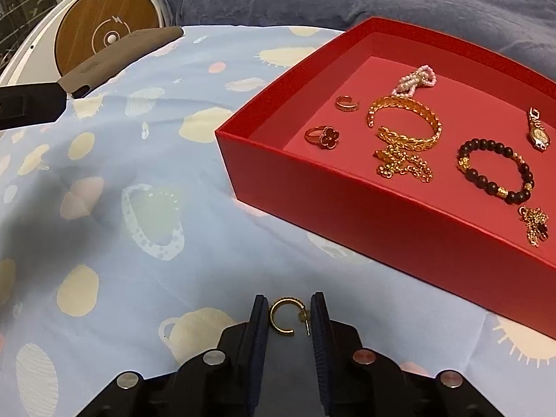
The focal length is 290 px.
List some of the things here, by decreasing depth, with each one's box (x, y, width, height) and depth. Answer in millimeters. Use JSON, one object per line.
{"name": "white pearl bracelet", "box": [390, 65, 46, 34], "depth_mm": 219}
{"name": "gold ring", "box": [335, 95, 24, 17], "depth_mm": 213}
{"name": "gold bangle bracelet", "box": [367, 96, 75, 56], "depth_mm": 180}
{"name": "gold ring", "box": [304, 126, 36, 24], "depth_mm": 180}
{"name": "black bead bracelet", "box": [458, 138, 76, 66], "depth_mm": 151}

